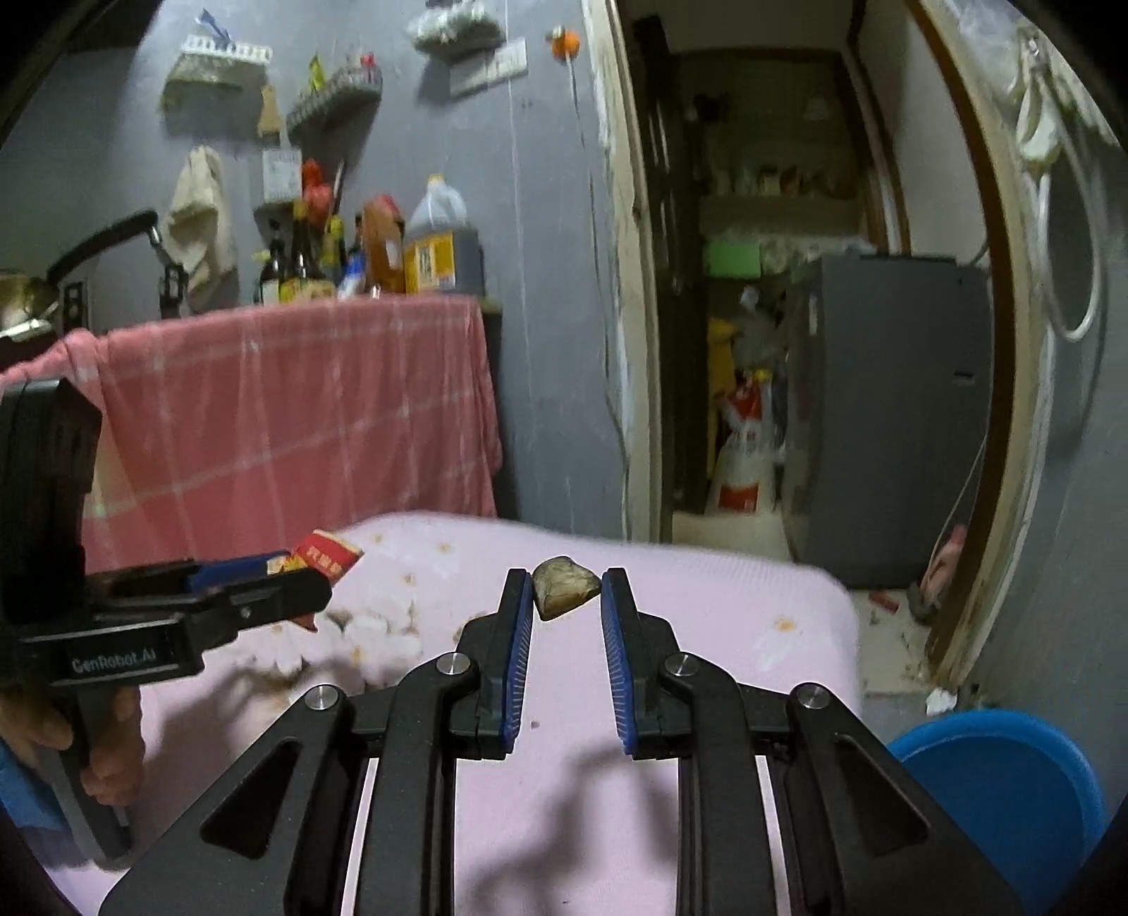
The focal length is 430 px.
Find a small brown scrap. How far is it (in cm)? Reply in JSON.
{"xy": [562, 586], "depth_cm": 11.9}
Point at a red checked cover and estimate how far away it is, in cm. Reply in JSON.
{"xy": [281, 401], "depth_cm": 36.4}
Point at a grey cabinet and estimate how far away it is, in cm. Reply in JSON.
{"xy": [888, 409], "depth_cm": 77.7}
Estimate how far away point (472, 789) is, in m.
0.140
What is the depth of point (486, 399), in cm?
67.6
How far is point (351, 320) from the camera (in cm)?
43.0
